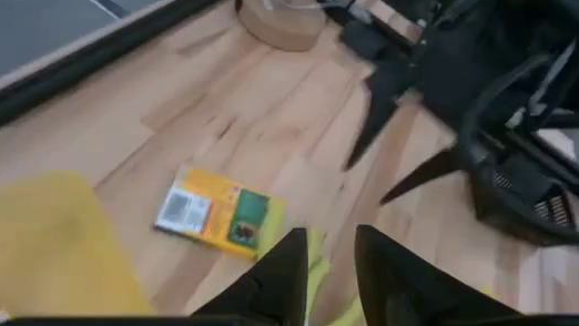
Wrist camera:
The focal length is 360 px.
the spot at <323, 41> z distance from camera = 61.4 centimeters.
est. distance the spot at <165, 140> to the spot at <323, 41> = 34.5 centimeters.
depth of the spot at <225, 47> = 51.0 centimeters.
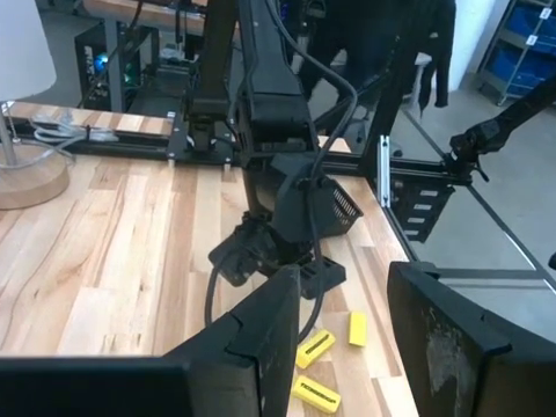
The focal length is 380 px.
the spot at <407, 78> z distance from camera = 70.3 centimeters.
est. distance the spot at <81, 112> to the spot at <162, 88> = 219.2 centimeters.
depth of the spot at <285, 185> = 33.4 centimeters.
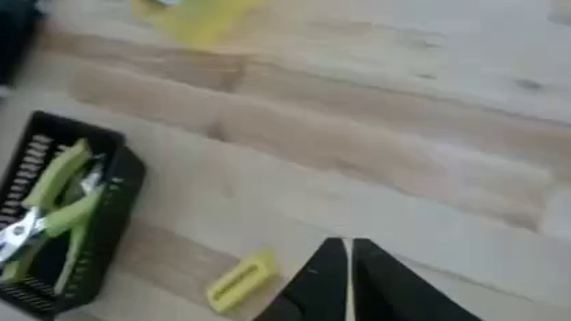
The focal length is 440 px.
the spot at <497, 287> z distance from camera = 28.6 centimeters.
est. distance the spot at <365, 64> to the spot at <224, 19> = 14.9 centimeters.
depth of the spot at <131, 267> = 38.8 centimeters.
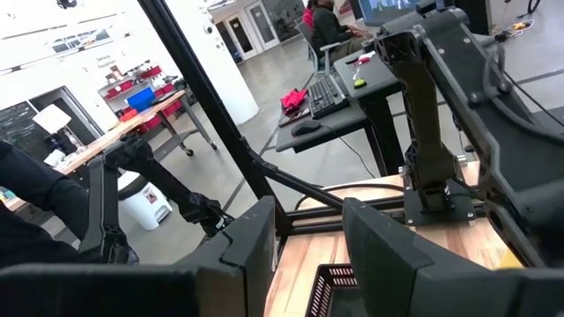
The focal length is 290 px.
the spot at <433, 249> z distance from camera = 6.5 centimeters.
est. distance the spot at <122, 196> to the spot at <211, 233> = 229.5 centimeters.
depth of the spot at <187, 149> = 446.7 centimeters.
